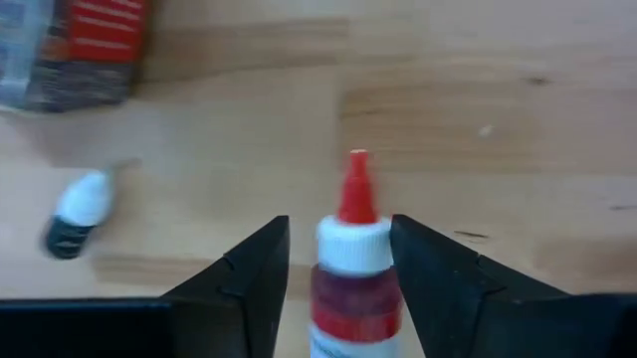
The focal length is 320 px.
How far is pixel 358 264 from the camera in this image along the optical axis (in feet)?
0.342

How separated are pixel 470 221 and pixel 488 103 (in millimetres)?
45

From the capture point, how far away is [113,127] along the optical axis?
0.140 metres

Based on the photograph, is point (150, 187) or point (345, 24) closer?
point (345, 24)

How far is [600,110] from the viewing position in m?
0.106

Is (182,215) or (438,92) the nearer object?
(438,92)

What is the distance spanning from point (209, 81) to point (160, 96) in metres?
0.023

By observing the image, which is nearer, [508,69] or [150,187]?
[508,69]

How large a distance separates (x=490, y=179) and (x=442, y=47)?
0.051 metres

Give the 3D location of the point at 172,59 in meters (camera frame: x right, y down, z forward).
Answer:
(-0.057, -0.047, 0.126)

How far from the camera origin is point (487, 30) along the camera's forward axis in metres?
0.105

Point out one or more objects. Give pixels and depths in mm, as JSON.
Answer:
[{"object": "red-capped bottle", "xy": [350, 261], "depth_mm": 104}, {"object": "small white-capped bottle", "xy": [76, 213], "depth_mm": 137}]

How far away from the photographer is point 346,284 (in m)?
0.106

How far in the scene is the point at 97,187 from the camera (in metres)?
0.136

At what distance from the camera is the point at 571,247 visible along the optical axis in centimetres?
12.1

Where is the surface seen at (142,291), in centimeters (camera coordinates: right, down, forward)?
(-9.1, 5.9, 16.6)

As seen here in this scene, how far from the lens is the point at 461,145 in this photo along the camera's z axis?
0.117 meters

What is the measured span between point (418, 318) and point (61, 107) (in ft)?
0.405
